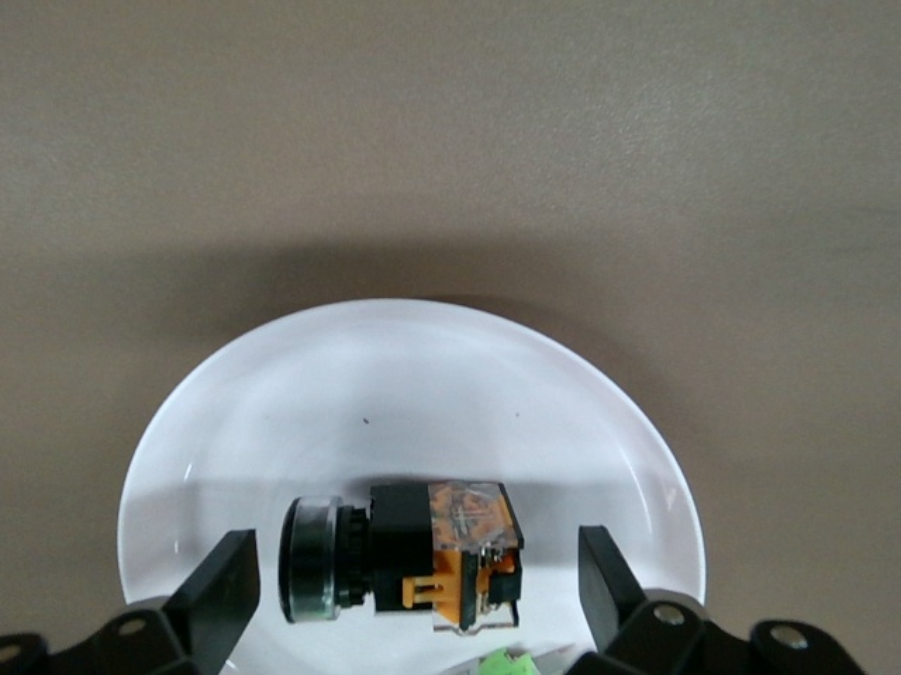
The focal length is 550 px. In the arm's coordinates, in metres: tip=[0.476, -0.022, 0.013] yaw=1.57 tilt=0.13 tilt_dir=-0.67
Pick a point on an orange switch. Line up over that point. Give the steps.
Orange switch: pixel (401, 557)
Spot straight below the gripper: (417, 537)
Error right in the picture ≈ -0.002 m
Error up in the picture ≈ 0.003 m
Picture right, in the arm's axes = (cos(yaw), sin(yaw)) = (cos(1.57), sin(1.57)) = (0.001, 1.000)
Picture up, in the arm's axes = (-sin(yaw), cos(yaw)) = (-1.000, 0.001)
Move = error right × picture right + error up × picture up = -0.002 × (0.001, 1.000) + 0.003 × (-1.000, 0.001) = (-0.003, -0.002) m
New position = tip + move = (0.476, -0.022) + (-0.003, -0.002) = (0.473, -0.024) m
Length of the move = √((-0.003)² + (-0.002)²) = 0.004 m
Lined up before the move (within 0.02 m)? 0.004 < 0.02, so yes
